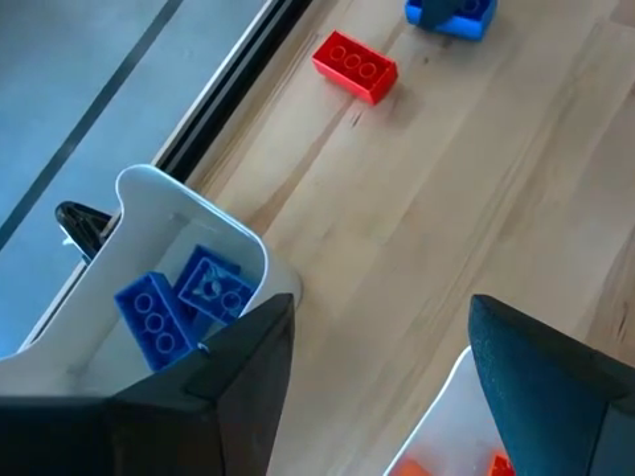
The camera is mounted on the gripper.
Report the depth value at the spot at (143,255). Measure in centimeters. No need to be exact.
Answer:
35 cm
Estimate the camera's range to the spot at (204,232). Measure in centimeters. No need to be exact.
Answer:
36 cm
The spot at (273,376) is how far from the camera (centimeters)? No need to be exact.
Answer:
8 cm
